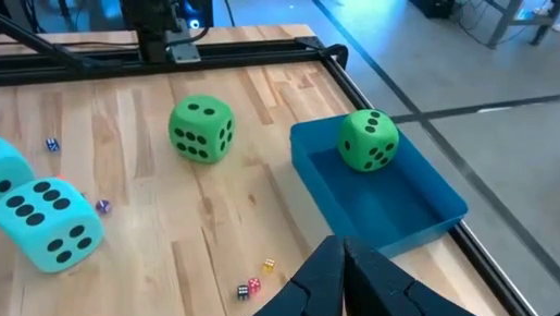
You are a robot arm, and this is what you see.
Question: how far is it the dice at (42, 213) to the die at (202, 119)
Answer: 24 cm.

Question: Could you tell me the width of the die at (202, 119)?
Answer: 10 cm.

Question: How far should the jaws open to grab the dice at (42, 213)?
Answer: 11 cm.

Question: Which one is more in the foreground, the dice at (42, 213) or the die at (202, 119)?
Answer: The dice.

